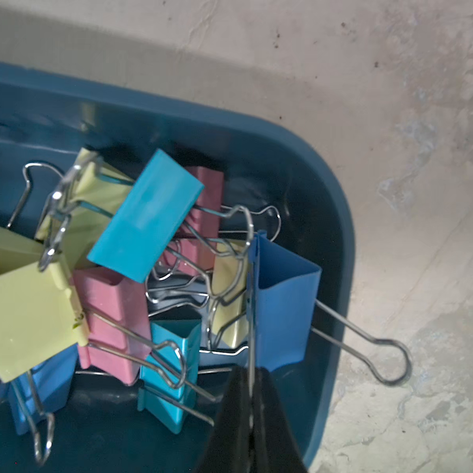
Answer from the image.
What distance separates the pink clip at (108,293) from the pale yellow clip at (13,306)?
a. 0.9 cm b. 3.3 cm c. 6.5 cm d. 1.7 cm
b. 3.3 cm
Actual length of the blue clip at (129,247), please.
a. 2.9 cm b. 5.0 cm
b. 5.0 cm
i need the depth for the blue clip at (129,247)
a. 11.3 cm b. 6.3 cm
a. 11.3 cm
